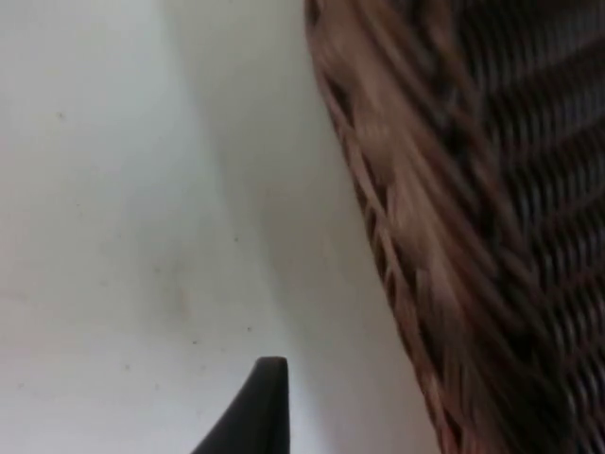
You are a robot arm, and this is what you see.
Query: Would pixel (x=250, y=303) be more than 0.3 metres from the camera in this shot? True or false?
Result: False.
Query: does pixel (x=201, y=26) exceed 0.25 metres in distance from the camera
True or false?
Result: False.
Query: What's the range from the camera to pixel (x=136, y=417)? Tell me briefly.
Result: Its depth is about 0.138 metres.
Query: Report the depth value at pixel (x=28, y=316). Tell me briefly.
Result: Depth: 0.129 metres.
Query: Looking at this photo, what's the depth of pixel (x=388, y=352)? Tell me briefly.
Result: The camera is 0.170 metres from pixel (x=388, y=352).
